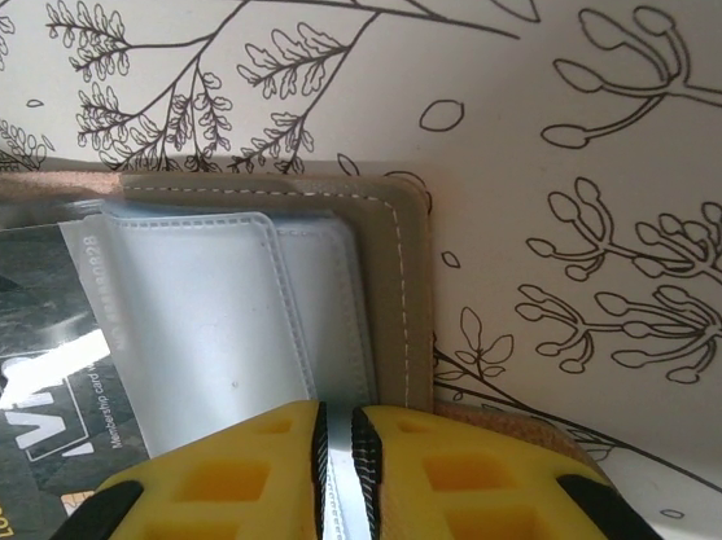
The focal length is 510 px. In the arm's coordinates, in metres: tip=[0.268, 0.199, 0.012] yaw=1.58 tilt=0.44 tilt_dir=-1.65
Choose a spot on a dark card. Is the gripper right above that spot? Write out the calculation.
Dark card: pixel (14, 359)
Spot straight below the gripper: (348, 421)
Error right in the picture ≈ -0.074 m
Error up in the picture ≈ 0.002 m
Picture right, in the arm's axes = (cos(yaw), sin(yaw)) = (cos(1.58), sin(1.58)) = (-0.009, 1.000)
Picture up, in the arm's axes = (-sin(yaw), cos(yaw)) = (-1.000, -0.009)
Move = error right × picture right + error up × picture up = -0.074 × (-0.009, 1.000) + 0.002 × (-1.000, -0.009) = (-0.001, -0.074) m
Target = tip + move = (0.268, 0.199) + (-0.001, -0.074) = (0.267, 0.125) m
Distance to move = √((-0.001)² + (-0.074)²) = 0.074 m
Lined up (within 0.02 m)? 0.074 ≥ 0.02, so no
